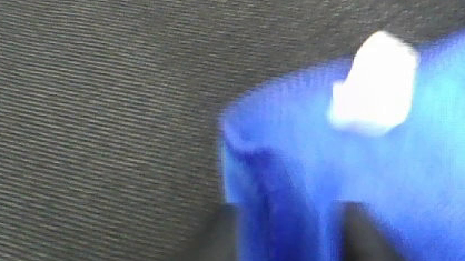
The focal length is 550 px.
<question>how should u move the fingers to reach the white tag (side, height, depth)
Measure in inches. Answer in JSON. Positive means right and up and forward.</question>
<answer>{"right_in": 1.1, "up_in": 0.6, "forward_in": 2.3}</answer>
